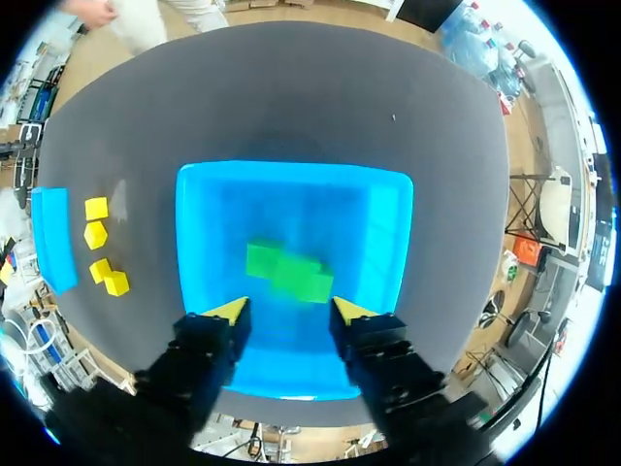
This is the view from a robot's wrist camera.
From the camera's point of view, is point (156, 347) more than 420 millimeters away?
Nope
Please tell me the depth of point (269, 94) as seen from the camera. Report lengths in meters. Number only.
0.182
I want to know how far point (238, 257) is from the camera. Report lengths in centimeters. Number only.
21.0
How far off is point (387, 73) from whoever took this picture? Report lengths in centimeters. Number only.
16.9
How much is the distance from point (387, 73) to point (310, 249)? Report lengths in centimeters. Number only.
22.1
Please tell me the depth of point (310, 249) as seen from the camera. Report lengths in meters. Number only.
0.206
